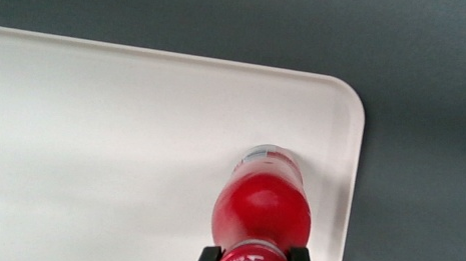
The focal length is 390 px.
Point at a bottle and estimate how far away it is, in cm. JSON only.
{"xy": [261, 211], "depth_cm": 16.2}
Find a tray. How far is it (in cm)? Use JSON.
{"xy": [95, 151], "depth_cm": 32.5}
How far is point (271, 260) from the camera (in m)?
0.121
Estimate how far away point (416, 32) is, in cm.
31.7
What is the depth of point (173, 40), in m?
0.323
